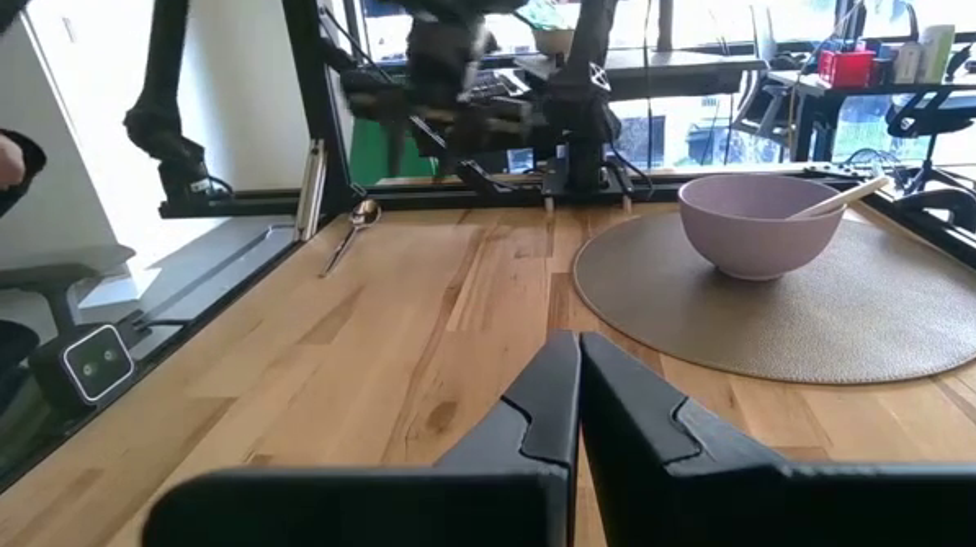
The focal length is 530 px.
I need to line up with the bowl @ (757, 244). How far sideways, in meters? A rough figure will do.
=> Centering the tool tip on the bowl @ (757, 244) calls for a sideways translation of 0.18 meters right.
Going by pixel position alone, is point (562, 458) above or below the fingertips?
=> In the picture, point (562, 458) is below the fingertips.
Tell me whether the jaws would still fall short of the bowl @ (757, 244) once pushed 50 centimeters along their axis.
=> no
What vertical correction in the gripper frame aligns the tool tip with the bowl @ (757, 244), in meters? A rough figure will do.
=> The up/down offset of the bowl @ (757, 244) from the tool axis, in gripper coordinates, is 0.09 meters down.
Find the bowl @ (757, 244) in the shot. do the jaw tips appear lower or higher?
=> In the shot, the jaw tips appear lower than the bowl @ (757, 244).
